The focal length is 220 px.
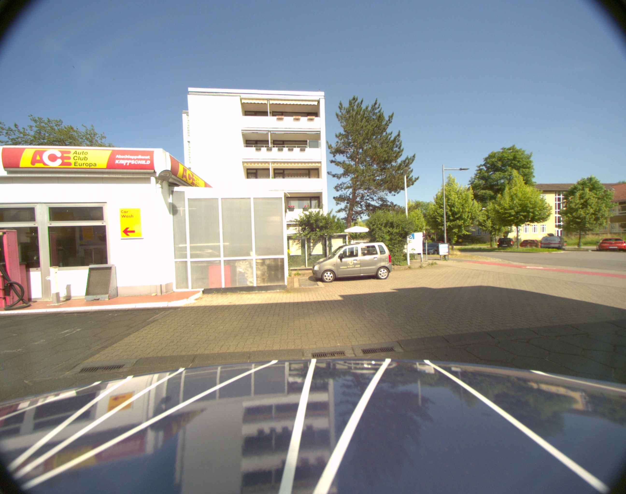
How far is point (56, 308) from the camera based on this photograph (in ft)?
19.3

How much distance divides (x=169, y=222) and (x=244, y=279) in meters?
2.99

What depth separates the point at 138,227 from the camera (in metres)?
6.50

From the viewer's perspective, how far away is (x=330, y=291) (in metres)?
7.90

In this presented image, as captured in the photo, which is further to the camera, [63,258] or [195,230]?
[63,258]

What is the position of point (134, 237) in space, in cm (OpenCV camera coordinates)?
(-532, -34, 650)

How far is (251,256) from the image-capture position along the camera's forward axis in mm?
7277

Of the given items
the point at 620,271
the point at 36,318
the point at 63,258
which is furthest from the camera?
the point at 63,258

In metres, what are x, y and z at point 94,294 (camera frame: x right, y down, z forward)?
(-6.22, 1.28, 6.22)

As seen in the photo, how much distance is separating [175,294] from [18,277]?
3.85 metres

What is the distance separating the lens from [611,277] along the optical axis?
8.91 metres

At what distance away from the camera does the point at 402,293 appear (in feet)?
23.4

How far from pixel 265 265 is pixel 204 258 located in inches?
76.8

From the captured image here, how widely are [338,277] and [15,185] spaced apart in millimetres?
10325

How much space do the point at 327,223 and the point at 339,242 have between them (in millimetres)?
1291

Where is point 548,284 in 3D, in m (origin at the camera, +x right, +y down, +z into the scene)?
(7.74, 1.17, 7.26)

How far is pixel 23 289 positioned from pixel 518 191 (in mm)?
35652

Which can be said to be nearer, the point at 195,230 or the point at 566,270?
the point at 195,230

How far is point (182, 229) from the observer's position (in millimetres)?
7080

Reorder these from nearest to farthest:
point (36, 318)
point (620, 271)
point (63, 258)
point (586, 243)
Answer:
1. point (36, 318)
2. point (620, 271)
3. point (63, 258)
4. point (586, 243)

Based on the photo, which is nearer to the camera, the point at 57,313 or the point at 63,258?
the point at 57,313

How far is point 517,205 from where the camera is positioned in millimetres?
23296

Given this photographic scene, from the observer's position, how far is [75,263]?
1139 cm
